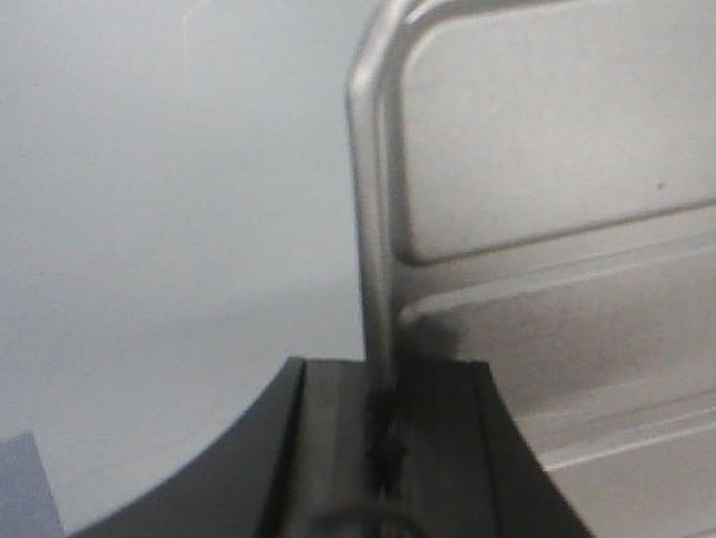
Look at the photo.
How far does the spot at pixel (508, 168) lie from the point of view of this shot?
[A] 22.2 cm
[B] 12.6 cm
B
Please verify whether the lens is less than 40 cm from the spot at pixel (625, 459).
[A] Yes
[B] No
A
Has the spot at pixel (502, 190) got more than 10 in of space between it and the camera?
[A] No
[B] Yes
A
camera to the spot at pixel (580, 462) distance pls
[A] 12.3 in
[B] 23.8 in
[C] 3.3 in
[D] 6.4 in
D
